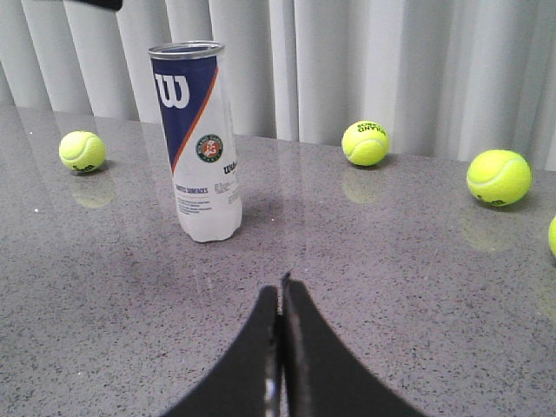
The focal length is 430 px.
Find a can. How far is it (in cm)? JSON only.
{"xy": [188, 74], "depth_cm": 38.3}
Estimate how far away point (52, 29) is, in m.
0.94
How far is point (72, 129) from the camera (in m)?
0.92
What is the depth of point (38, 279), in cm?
44.6
